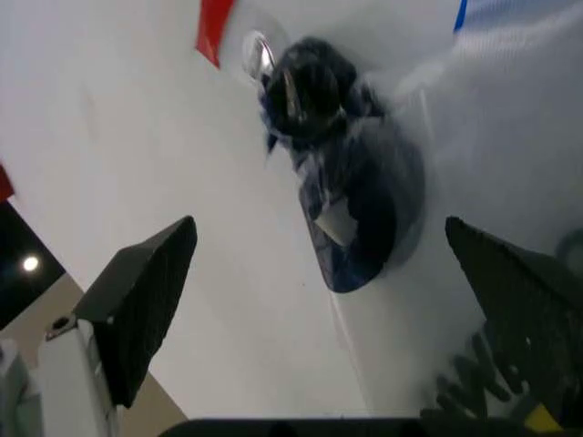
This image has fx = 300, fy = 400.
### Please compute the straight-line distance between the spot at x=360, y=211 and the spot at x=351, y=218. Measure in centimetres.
Around 0.5 cm

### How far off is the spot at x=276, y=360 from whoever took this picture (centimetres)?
Around 36.1 cm

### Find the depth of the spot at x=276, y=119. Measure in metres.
Around 0.172 m

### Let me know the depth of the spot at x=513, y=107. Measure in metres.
Around 0.121 m

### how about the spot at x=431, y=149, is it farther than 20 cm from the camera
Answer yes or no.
No

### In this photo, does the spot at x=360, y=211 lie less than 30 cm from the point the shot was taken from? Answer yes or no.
Yes

